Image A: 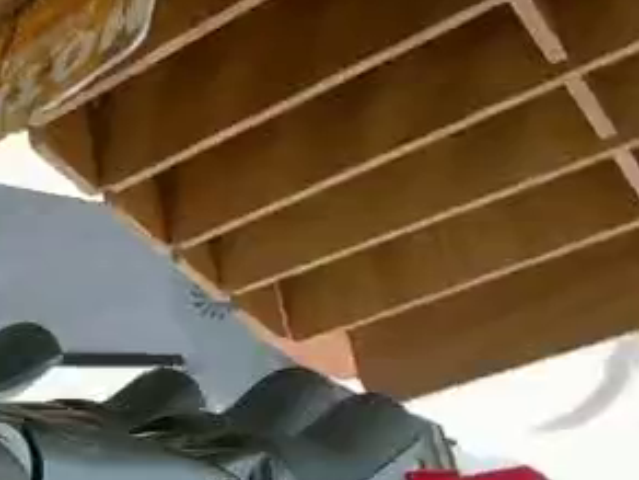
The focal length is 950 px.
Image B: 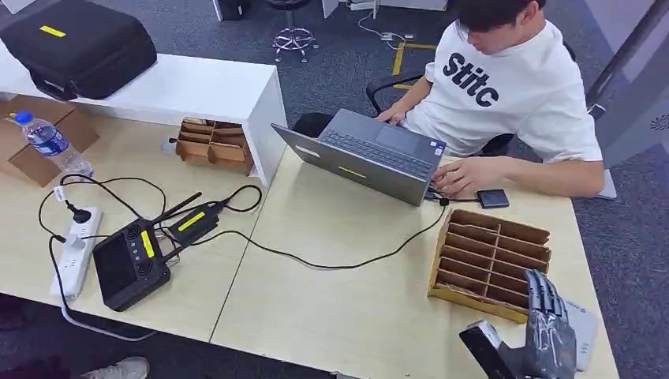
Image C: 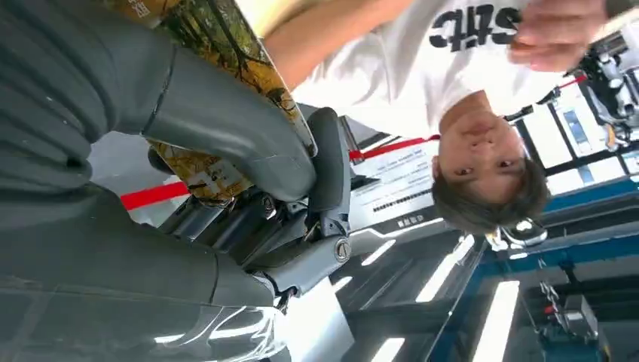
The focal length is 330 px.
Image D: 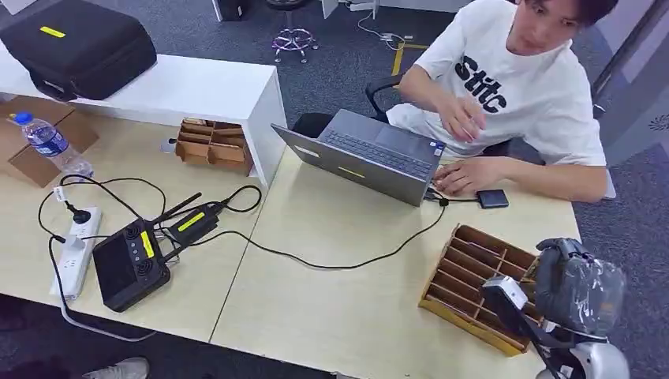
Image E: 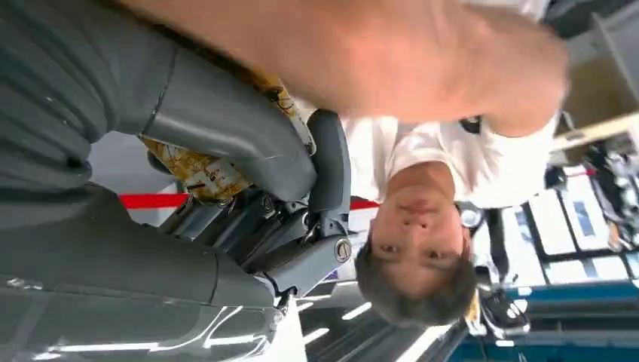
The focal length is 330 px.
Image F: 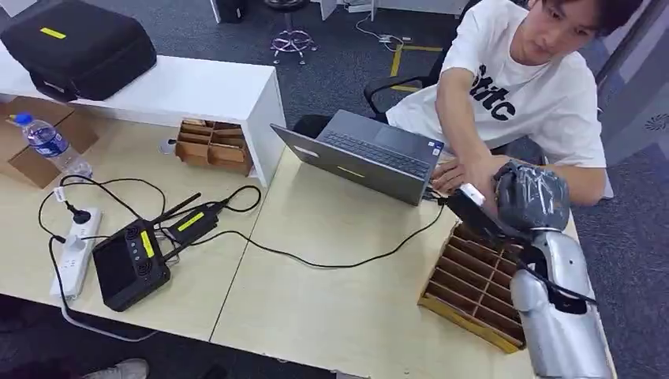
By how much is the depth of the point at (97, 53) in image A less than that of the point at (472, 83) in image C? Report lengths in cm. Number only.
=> 47.5
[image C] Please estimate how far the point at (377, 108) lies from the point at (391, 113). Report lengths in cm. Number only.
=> 3.1
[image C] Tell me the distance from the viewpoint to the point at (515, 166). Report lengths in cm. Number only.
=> 54.6
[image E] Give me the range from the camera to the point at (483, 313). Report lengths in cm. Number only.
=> 170.2
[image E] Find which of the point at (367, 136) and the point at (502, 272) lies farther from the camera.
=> point at (502, 272)
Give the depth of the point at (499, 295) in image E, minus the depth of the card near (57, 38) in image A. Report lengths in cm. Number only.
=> 154.5
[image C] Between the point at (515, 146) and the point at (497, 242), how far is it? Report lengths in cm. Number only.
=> 155.6
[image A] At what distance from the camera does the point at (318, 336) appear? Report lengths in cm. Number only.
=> 26.5
